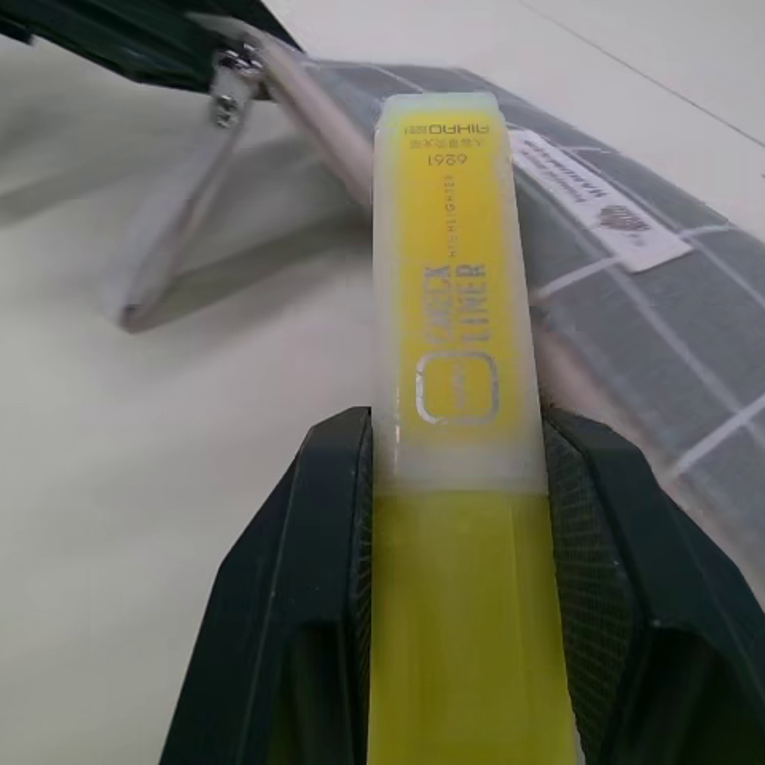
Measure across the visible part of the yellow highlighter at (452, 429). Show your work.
Physical size ~ 2.4 cm
Edges: (373, 429), (541, 429)
Size in pixels = 541 - 373 = 168 px
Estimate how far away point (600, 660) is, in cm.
6.6
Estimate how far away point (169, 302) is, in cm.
15.7
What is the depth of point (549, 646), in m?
0.079
